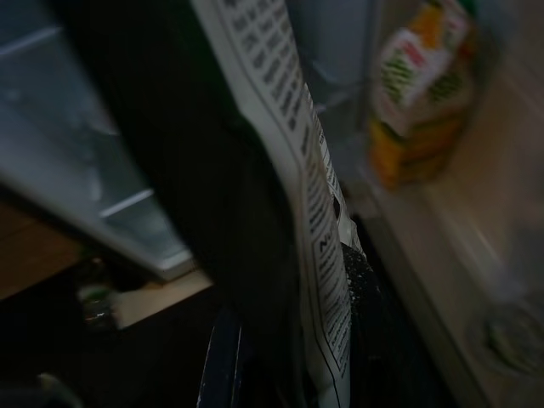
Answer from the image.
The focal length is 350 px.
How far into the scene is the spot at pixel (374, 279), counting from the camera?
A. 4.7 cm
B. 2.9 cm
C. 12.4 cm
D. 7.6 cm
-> D.
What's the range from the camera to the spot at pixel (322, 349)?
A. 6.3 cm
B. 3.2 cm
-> A.
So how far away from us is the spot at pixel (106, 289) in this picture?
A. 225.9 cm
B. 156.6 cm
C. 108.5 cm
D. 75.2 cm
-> D.
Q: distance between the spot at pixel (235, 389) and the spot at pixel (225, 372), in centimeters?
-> 0.4 cm
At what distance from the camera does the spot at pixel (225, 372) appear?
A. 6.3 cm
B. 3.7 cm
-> A.
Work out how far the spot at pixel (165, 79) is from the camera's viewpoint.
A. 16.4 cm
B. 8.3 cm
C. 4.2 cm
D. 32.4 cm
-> C.
